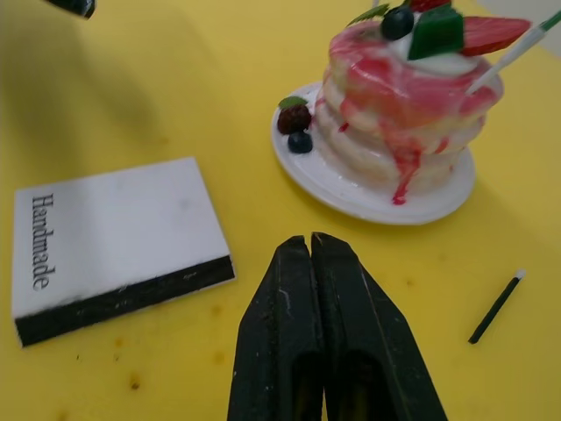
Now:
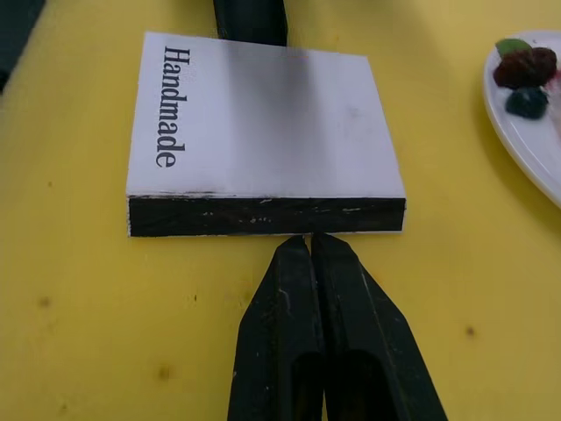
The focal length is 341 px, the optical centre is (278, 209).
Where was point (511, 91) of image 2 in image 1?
[288, 137]
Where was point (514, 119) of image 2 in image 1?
[295, 156]
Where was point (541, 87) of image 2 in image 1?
[305, 129]
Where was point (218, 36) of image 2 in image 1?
[76, 176]
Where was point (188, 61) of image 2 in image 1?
[52, 203]
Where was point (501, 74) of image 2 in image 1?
[280, 126]
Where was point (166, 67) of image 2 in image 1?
[34, 214]
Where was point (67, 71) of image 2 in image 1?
out of view
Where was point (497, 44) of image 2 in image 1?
[279, 103]
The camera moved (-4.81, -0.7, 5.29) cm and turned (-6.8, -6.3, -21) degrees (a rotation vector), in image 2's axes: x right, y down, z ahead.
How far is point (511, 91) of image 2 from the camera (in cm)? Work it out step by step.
Same point in image 1: (288, 137)
Lens distortion: too large to triangulate
Depth by eye ≈ 13.4 cm
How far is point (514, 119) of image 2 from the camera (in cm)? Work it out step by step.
Same point in image 1: (295, 156)
Lens distortion: too large to triangulate
Depth by eye ≈ 12.8 cm
